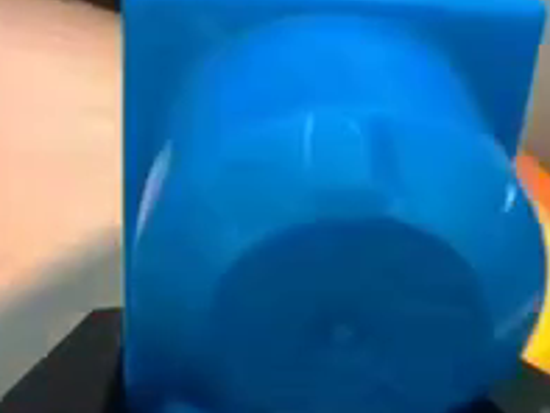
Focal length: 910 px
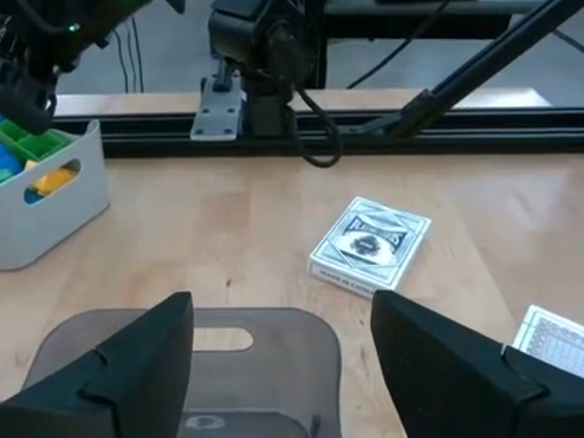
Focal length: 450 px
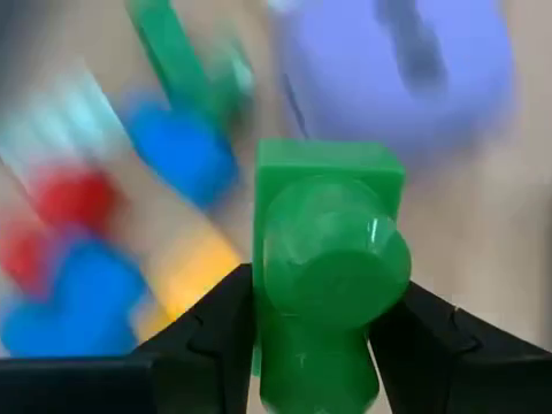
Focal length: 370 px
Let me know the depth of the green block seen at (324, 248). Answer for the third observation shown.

67 millimeters.

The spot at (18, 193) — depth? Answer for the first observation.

253 millimeters.

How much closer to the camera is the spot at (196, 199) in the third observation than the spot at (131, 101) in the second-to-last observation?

412 millimeters.

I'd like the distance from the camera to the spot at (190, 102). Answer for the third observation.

189 millimeters.

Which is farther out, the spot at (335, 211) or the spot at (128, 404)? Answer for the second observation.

The spot at (335, 211).

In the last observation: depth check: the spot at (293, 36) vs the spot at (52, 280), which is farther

The spot at (293, 36).

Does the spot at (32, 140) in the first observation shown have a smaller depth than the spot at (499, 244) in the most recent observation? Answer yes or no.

No.

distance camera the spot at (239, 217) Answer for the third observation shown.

205 millimeters.

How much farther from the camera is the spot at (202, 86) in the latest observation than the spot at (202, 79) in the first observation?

117 millimeters.

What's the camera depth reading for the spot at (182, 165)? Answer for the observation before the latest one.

473 millimeters.

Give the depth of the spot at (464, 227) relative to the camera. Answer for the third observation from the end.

63 millimeters.

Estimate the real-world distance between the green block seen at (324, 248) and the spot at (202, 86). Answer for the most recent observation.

148 millimeters.

